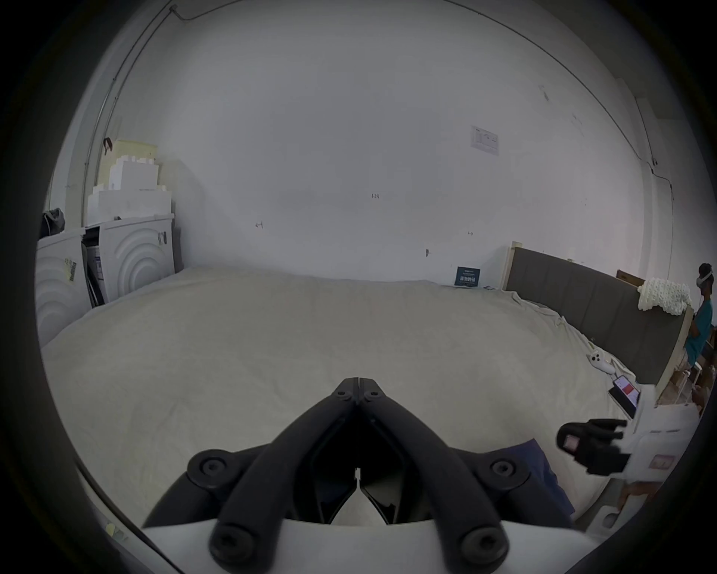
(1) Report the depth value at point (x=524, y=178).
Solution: About 41.4in
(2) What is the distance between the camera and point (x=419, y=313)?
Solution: About 29.7in
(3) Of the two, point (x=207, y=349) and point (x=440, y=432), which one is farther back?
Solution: Point (x=207, y=349)
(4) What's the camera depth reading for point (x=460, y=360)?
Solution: About 19.2in
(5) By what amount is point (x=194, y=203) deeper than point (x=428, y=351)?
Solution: About 19.4in
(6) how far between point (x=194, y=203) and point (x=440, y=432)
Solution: About 63.1in
